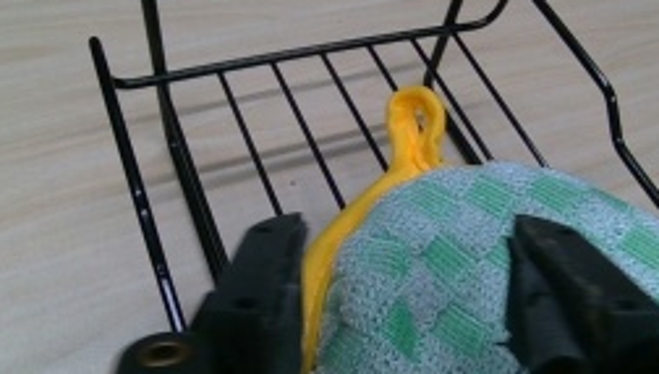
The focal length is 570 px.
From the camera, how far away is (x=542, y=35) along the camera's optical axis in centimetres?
27.4

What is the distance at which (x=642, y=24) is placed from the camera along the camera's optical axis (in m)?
0.290

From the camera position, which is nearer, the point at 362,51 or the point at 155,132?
the point at 155,132

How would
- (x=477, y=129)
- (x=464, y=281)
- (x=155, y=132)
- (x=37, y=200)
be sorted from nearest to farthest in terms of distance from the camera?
(x=464, y=281), (x=37, y=200), (x=155, y=132), (x=477, y=129)

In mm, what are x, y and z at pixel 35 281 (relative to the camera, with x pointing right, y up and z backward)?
(-89, -29, -175)

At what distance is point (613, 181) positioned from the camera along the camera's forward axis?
0.742ft

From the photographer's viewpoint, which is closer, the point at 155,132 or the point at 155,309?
the point at 155,309

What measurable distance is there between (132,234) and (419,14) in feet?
0.546

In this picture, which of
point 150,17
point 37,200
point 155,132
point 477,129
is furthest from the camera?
point 477,129

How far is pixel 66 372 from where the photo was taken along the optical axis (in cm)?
16.1

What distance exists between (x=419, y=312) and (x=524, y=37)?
19.5 centimetres

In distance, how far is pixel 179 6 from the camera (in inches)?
9.97

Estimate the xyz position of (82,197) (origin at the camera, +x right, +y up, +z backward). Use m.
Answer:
(-0.082, -0.004, -0.194)

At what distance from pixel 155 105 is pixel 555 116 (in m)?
0.165

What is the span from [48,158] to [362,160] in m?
0.110

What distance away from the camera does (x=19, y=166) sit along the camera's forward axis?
0.198 metres

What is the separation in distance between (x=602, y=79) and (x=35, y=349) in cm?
19.2

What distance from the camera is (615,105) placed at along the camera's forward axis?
18.6cm

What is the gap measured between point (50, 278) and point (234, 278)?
11.8cm

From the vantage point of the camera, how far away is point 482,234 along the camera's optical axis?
0.384 feet

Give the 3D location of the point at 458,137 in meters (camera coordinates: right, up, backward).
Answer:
(0.052, 0.020, -0.227)

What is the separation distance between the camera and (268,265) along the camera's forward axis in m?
0.087

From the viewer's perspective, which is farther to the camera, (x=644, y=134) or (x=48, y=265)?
(x=644, y=134)
